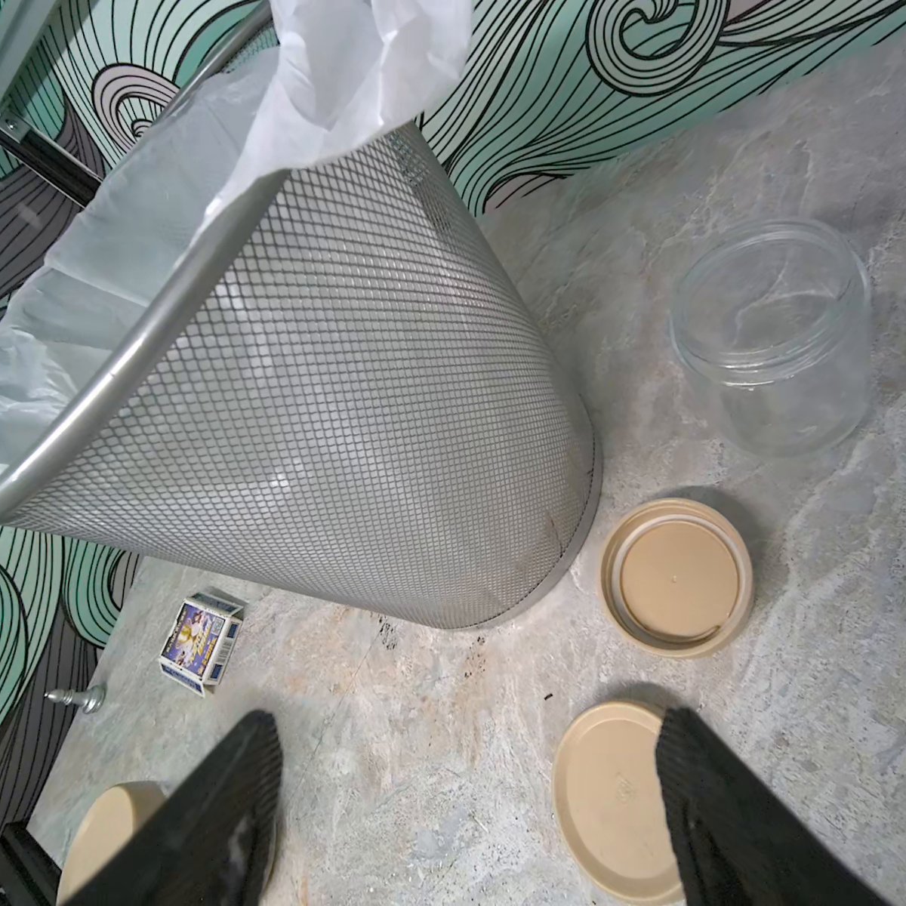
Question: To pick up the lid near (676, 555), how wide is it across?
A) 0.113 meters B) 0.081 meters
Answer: B

